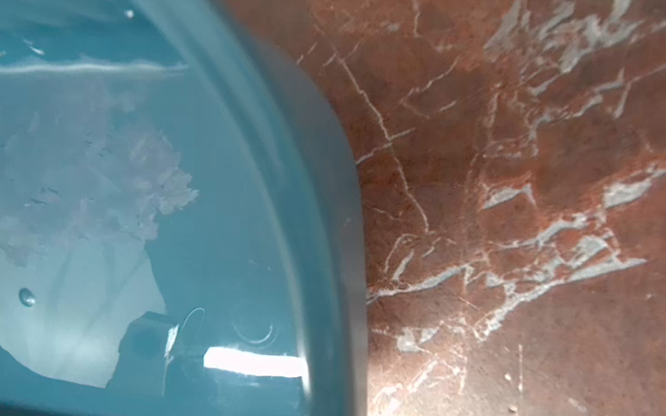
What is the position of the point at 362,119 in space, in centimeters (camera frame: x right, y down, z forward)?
(1.0, -2.8, 16.7)

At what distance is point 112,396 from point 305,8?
0.450ft

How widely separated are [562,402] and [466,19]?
123mm

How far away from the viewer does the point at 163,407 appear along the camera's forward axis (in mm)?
145

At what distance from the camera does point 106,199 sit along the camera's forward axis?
5.39 inches

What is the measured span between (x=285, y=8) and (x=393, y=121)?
5.4cm

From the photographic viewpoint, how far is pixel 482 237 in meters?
0.159

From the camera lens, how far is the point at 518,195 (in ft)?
0.505

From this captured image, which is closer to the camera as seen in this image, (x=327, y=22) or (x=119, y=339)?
(x=119, y=339)

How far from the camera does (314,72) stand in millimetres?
170

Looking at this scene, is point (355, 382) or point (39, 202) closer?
point (355, 382)

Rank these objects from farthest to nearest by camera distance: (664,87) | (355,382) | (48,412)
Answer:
(48,412), (664,87), (355,382)

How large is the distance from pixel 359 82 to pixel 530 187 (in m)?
0.066

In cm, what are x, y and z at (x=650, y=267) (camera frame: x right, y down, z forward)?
(9.8, 1.8, 14.5)

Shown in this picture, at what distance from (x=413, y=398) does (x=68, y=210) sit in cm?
13.1

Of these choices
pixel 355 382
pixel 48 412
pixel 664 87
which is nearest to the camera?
pixel 355 382

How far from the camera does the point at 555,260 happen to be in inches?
6.02

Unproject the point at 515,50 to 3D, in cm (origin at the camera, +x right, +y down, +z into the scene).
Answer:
(5.7, -4.5, 14.9)

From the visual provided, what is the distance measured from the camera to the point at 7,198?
146 millimetres

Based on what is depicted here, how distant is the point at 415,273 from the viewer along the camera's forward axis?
0.168m

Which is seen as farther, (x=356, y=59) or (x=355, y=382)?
(x=356, y=59)

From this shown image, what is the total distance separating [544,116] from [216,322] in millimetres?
115

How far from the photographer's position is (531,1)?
14.6cm
